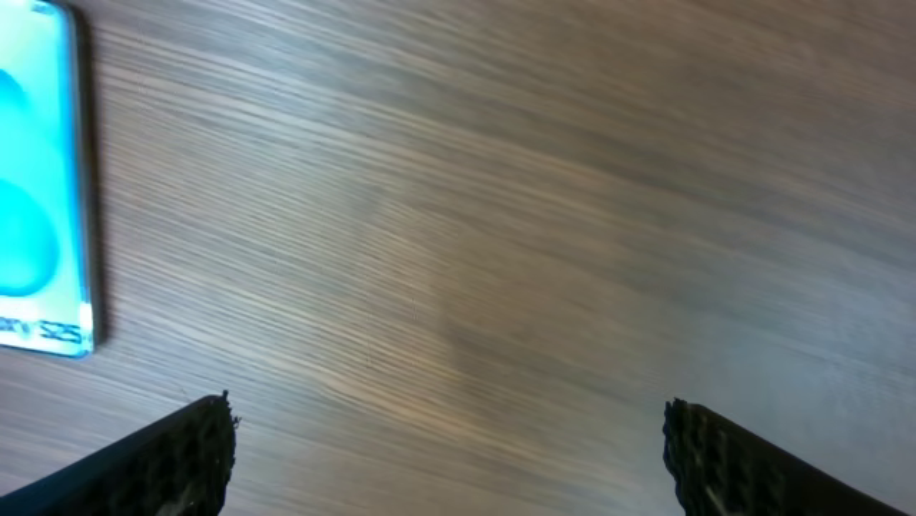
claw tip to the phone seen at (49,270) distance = 20.6 centimeters
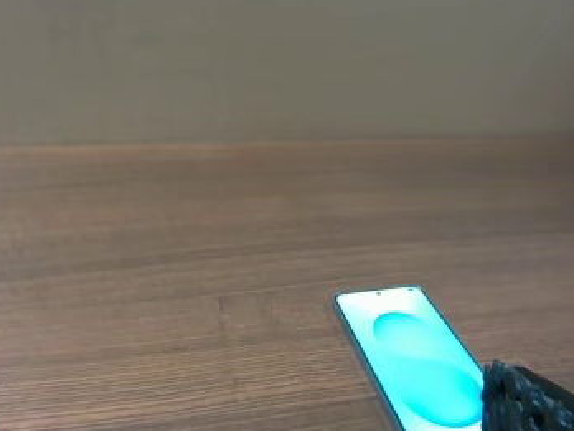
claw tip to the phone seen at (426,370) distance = 26.7 centimeters
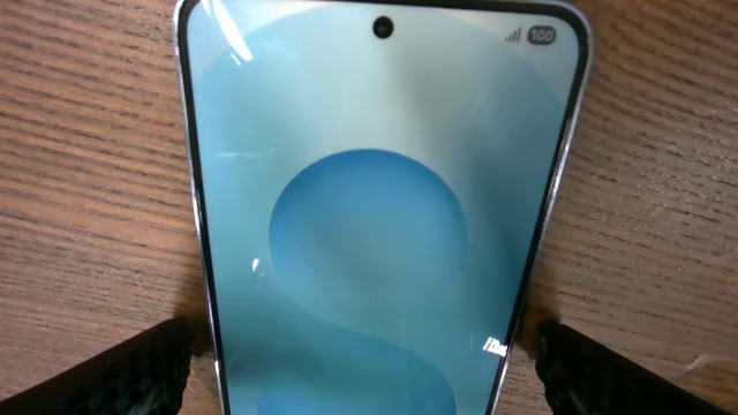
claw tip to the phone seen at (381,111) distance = 5.8 centimeters
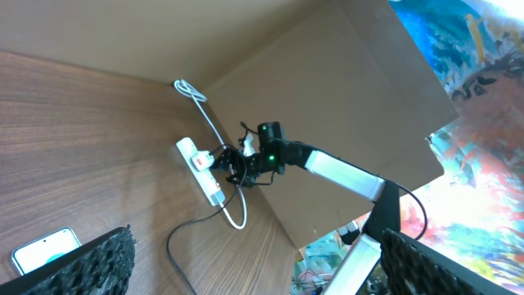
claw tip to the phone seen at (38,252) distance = 34.9 centimeters
